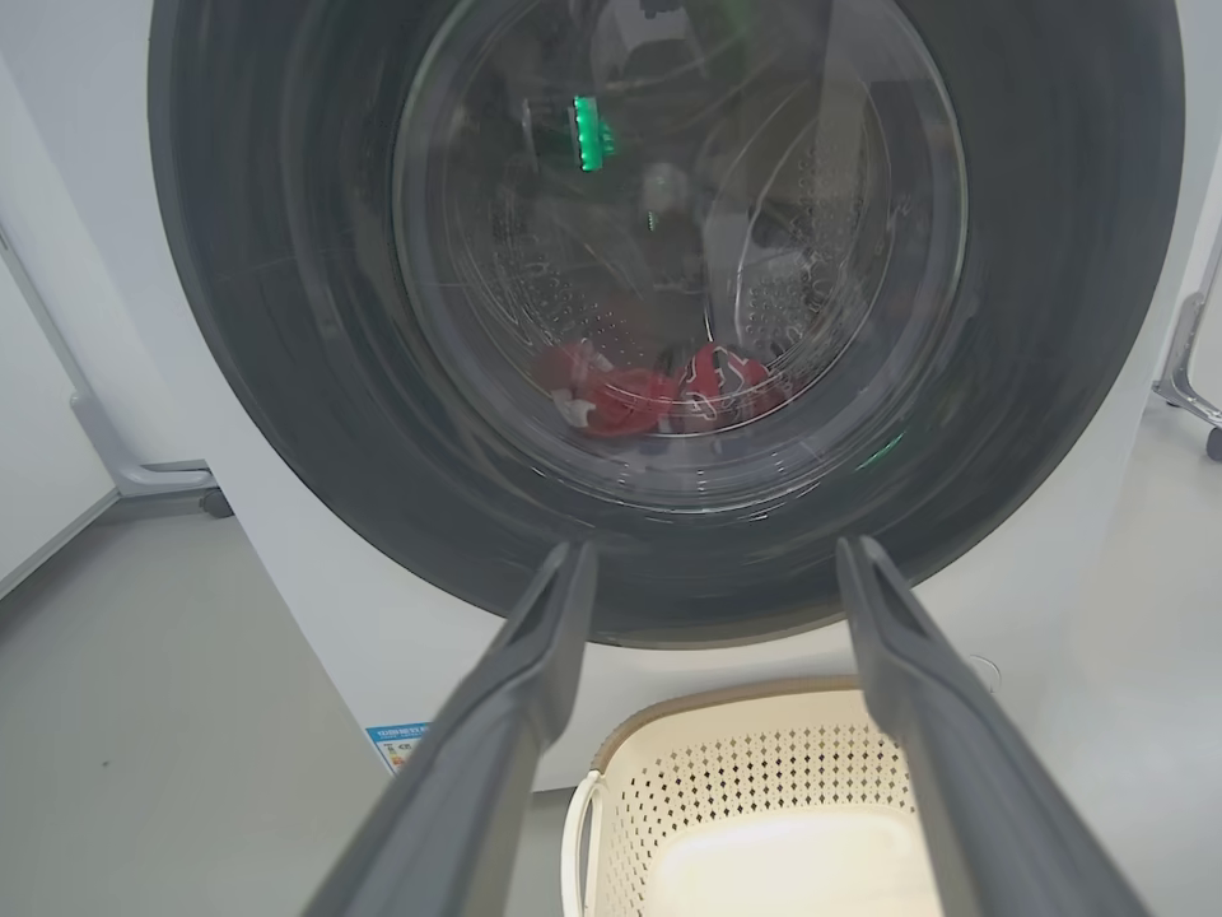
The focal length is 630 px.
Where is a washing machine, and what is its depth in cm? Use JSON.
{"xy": [680, 282], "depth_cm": 38.7}
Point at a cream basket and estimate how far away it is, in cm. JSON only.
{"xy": [741, 794], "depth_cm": 49.1}
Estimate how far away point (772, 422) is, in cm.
42.2
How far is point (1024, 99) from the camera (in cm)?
27.8
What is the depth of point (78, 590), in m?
0.862
